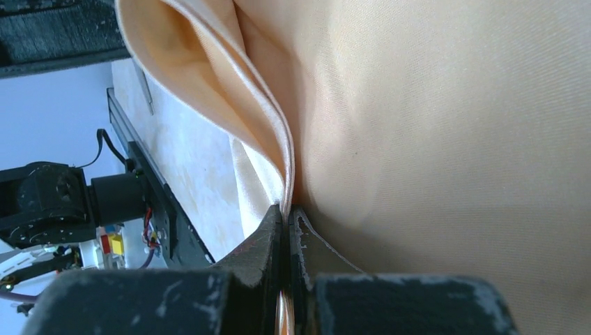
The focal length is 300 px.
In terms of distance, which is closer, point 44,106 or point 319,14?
point 319,14

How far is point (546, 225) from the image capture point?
0.073m

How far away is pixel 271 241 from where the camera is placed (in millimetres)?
97

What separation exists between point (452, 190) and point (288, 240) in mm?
55

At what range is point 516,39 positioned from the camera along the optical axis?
71 millimetres

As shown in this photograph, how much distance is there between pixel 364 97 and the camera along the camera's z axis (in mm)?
109

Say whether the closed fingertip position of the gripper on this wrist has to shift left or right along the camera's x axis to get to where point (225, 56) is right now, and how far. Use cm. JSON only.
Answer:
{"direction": "left", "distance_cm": 2.8}

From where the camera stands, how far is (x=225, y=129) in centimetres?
13.7

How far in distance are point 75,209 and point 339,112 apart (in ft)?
1.103

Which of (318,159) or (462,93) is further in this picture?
(318,159)

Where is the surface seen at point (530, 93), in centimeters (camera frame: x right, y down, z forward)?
(5.6, -1.8, 7.1)

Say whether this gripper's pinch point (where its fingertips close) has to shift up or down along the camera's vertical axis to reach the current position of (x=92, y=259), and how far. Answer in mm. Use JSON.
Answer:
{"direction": "down", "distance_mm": 335}

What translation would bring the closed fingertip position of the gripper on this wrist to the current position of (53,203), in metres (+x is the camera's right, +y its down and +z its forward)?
(-0.249, 0.015, 0.162)

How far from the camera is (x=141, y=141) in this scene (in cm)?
42.2

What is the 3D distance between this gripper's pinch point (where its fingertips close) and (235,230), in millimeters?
85

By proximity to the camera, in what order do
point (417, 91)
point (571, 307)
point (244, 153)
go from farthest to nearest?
point (244, 153)
point (417, 91)
point (571, 307)

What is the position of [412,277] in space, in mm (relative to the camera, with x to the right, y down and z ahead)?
(13, 12, 33)

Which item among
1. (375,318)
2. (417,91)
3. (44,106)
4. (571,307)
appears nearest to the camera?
(375,318)

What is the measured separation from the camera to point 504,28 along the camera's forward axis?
0.073 meters

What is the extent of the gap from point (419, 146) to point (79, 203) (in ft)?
1.221

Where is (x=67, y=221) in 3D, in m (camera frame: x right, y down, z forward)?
(-0.252, 0.057, 0.330)

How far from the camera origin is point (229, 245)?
23.3cm

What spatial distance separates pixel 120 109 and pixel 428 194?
22.27 inches

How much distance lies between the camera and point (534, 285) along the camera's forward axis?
3.02 inches

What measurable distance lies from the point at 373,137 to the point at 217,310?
0.295ft

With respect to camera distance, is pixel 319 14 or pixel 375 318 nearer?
pixel 375 318

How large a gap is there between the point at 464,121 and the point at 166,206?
0.329 m
